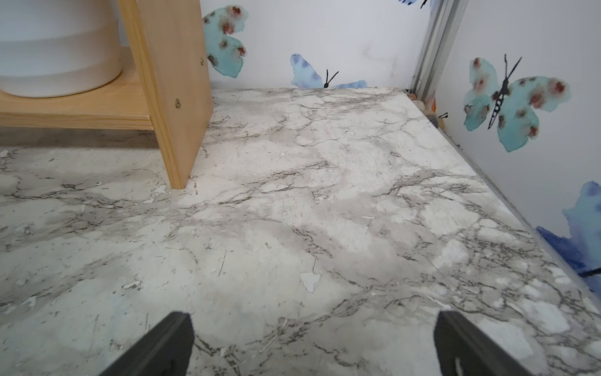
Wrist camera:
Q1. Is pixel column 204, row 282 nearer the camera than pixel column 345, row 207, or is it the reverse? Use a full sentence.
A1. Of pixel column 204, row 282 and pixel column 345, row 207, the lower depth value goes to pixel column 204, row 282.

Q2. Would you say pixel column 177, row 18 or pixel column 319, row 159 is farther from the camera? Use a full sentence.
A2. Between pixel column 177, row 18 and pixel column 319, row 159, the greater distance from the camera belongs to pixel column 319, row 159.

Q3. depth from camera for pixel column 59, row 343
Use a full sentence.
A3. Relative to the camera, pixel column 59, row 343 sits at a depth of 165 millimeters.

Q4. In this image, which is closer: pixel column 334, row 374 or pixel column 481, row 318? Use a full sentence.
A4. Measured from the camera, the closer of pixel column 334, row 374 and pixel column 481, row 318 is pixel column 334, row 374.

Q5. distance from pixel column 334, row 374 to pixel column 345, row 207? Use a full sentence.
A5. The vector from pixel column 334, row 374 to pixel column 345, row 207 has a length of 128 millimeters.

